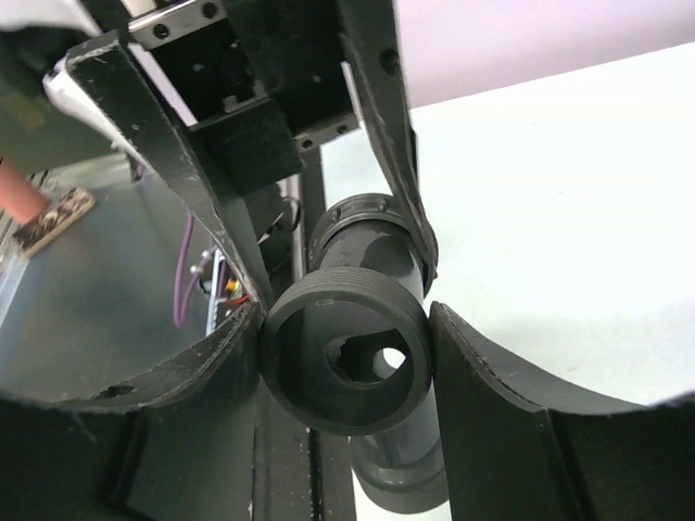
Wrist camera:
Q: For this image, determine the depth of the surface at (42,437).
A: 4.2 centimeters
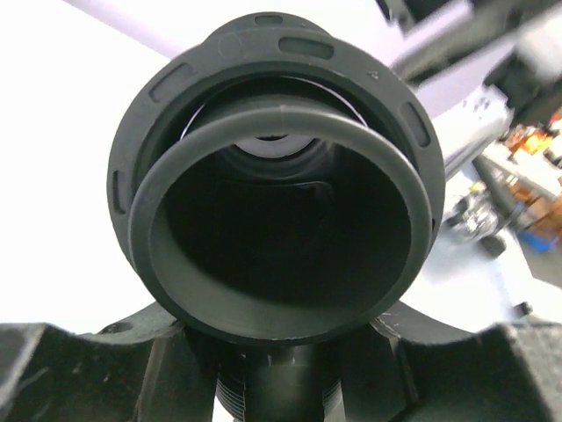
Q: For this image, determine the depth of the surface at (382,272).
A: 8.2 centimeters
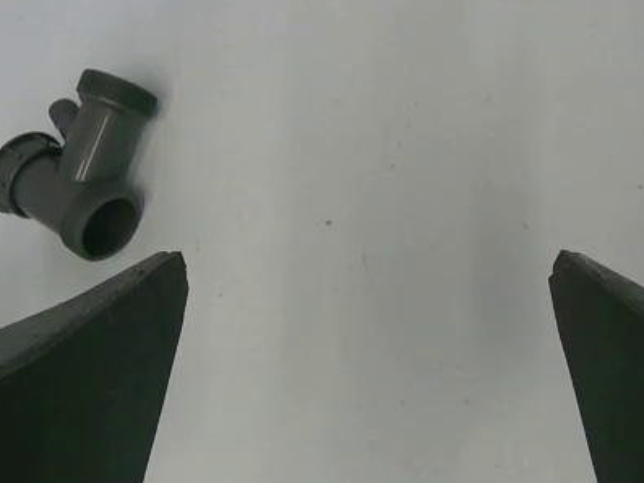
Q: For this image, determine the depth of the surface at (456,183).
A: 39.6 centimeters
